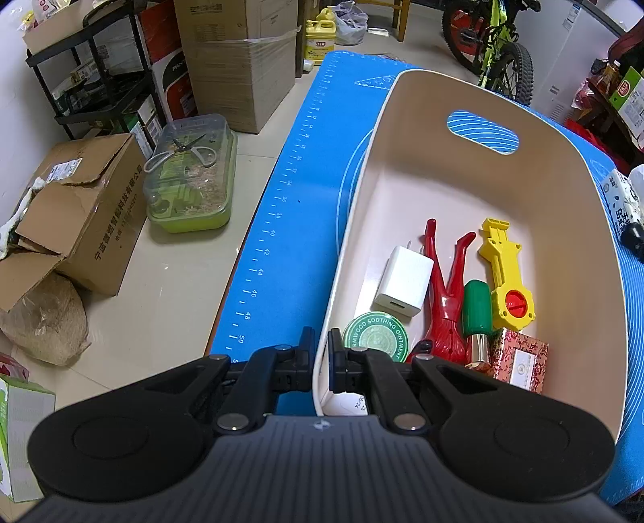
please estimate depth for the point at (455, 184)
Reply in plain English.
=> It's about 30.4 centimetres away.
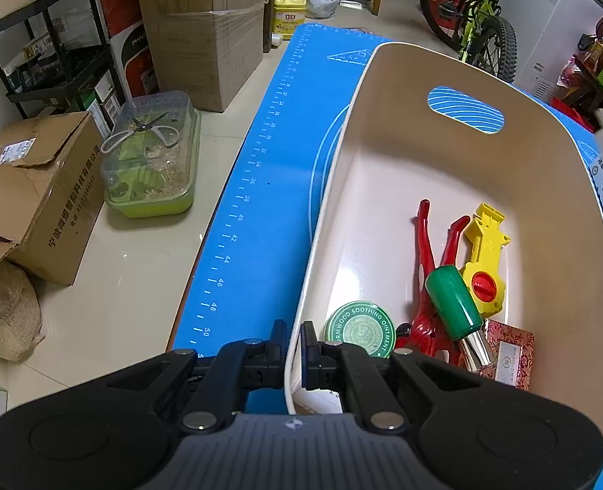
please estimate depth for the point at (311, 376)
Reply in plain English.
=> It's about 10.0 centimetres away.
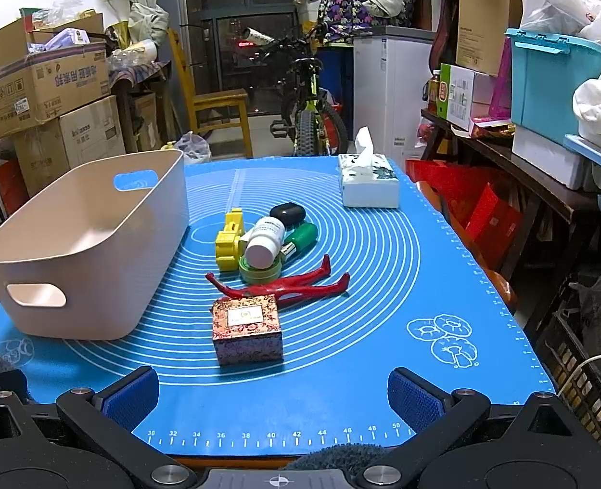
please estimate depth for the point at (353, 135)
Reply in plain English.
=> It's about 222.1 centimetres away.
